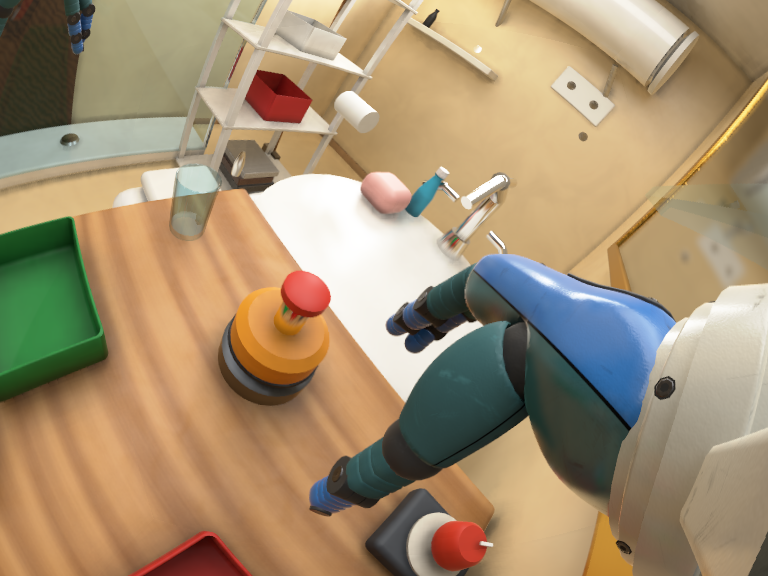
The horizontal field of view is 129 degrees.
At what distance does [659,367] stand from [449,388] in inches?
2.03

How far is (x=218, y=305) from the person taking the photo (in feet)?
1.124

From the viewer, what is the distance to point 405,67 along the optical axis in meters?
2.185

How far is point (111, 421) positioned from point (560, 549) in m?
0.426

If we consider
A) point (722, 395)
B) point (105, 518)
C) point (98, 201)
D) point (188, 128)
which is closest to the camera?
point (722, 395)

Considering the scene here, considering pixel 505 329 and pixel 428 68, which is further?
pixel 428 68

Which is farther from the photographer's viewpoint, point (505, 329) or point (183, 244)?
point (183, 244)

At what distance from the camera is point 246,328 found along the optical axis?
26.5 centimetres

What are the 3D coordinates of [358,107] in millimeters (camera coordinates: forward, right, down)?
(1003, -83, -588)

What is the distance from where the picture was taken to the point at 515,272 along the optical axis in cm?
10.2

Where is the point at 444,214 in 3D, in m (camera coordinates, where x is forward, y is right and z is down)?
(2.368, 0.432, -0.524)

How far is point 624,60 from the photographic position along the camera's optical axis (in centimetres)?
119.7

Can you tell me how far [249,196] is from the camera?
48.1 centimetres

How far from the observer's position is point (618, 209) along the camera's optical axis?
1664 millimetres

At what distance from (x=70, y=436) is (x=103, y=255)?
0.199 meters

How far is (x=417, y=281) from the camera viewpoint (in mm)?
593

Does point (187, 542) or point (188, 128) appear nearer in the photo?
point (187, 542)

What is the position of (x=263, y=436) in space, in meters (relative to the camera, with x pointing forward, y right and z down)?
(0.284, -0.113, 0.139)

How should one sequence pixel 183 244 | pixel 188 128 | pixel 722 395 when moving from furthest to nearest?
pixel 188 128, pixel 183 244, pixel 722 395

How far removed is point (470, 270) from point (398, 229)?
1.774ft

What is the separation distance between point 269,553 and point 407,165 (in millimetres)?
2503

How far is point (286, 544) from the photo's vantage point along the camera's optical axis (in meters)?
0.227

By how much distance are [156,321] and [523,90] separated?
7.421 feet
